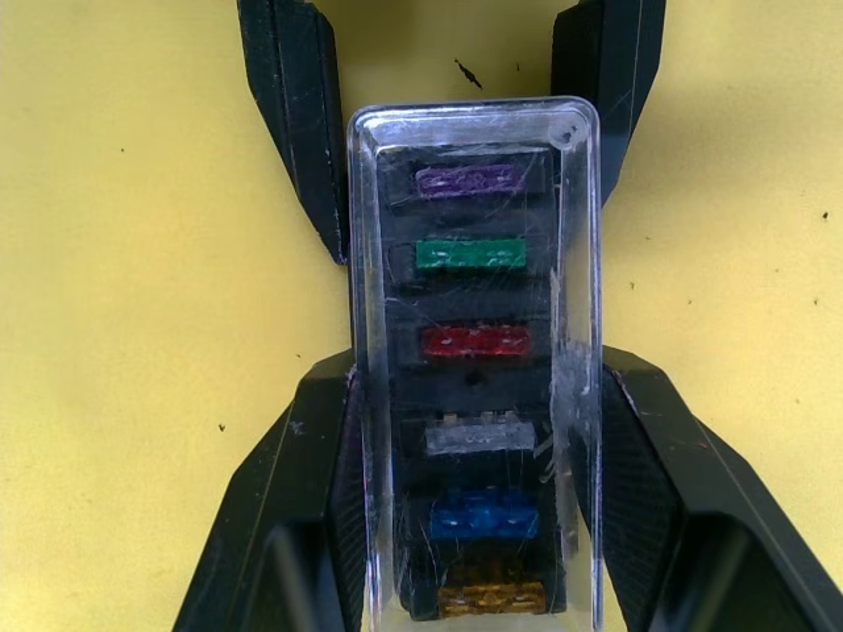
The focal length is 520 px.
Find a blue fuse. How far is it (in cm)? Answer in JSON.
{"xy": [488, 512], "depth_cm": 8.6}
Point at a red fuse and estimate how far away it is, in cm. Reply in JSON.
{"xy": [484, 341], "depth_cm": 8.8}
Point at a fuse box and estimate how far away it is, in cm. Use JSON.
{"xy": [476, 196], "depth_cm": 8.8}
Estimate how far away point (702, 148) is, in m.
0.116
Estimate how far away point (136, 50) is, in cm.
11.5
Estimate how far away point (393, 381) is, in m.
0.090
